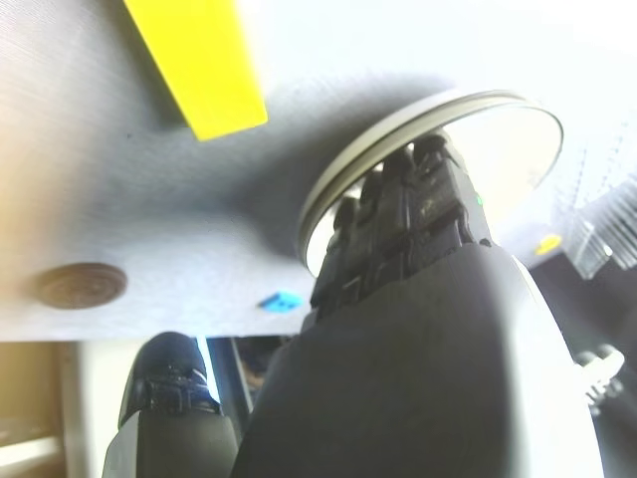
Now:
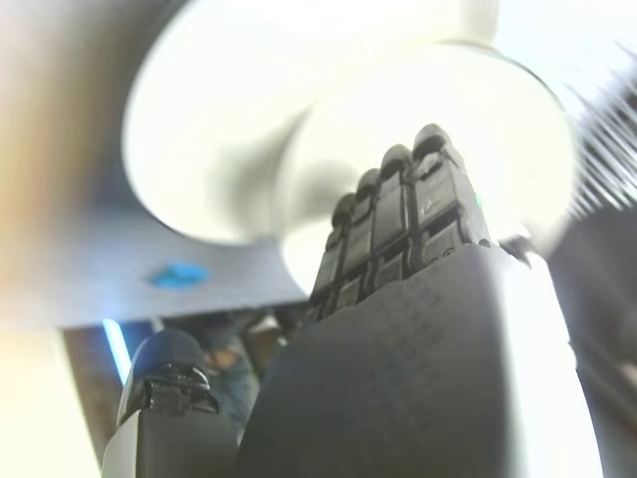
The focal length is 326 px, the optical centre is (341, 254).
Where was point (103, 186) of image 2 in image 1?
[262, 236]
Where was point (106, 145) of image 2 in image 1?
[275, 212]
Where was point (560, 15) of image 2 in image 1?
[612, 105]
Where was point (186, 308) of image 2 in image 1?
[274, 329]
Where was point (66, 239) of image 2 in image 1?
[226, 270]
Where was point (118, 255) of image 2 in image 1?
[250, 283]
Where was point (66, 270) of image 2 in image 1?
[215, 292]
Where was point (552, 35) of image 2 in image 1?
[606, 119]
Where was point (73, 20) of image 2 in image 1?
[287, 147]
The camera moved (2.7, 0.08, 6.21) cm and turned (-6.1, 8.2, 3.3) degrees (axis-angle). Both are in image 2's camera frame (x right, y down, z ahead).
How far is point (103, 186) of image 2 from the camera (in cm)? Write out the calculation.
Same point in image 1: (262, 236)
Lens distortion: small
With the camera's turn undone = (262, 236) rotated by (6.1, -8.2, -3.3) degrees = (207, 205)
Shift in x = 207 − 103 = 104 px
Pixels from centre = 207 − 341 = -134 px
Depth = (focal length × move right − pixels from centre × move ahead) / shift = (326 × 2.7 − (-134) × 6.21) / 104 = (880.2 − (-832.14)) / 104 = 1712.34 / 104 = 16.5 cm
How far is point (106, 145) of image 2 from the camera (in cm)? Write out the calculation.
Same point in image 1: (275, 212)
Lens distortion: small
With the camera's turn undone = (275, 212) rotated by (6.1, -8.2, -3.3) degrees = (219, 179)
Shift in x = 219 − 106 = 113 px
Pixels from centre = 219 − 341 = -122 px
Depth = (focal length × move right − pixels from centre × move ahead) / shift = (326 × 2.7 − (-122) × 6.21) / 113 = (880.2 − (-757.62)) / 113 = 1637.82 / 113 = 14.5 cm
